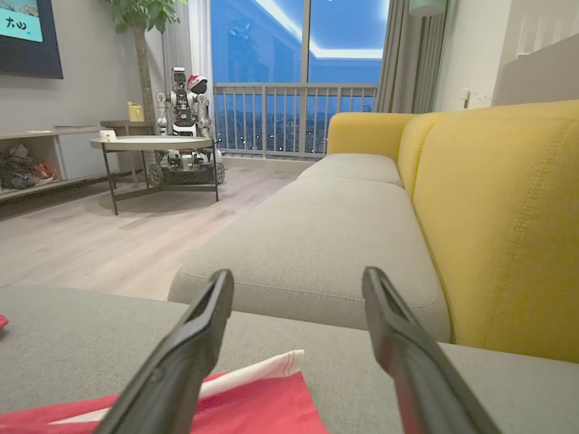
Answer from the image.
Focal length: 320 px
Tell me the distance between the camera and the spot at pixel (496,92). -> 1.37m.
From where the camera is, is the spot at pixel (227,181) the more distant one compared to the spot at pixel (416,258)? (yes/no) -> Yes.
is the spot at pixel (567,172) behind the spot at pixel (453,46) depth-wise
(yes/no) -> No.
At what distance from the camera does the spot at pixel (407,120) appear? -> 2.20m.
